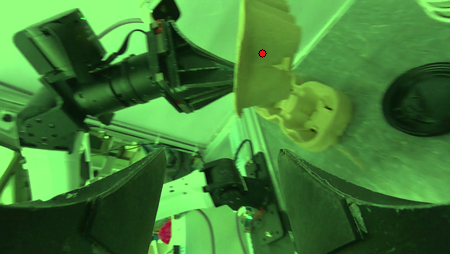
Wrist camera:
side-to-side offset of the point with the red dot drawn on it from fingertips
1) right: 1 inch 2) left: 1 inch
1)

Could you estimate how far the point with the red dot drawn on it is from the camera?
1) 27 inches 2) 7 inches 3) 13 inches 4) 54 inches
2)

